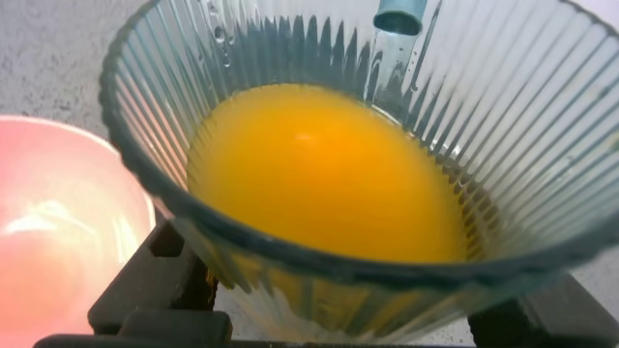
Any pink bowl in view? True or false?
true
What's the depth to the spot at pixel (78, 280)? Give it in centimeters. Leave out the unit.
19.3
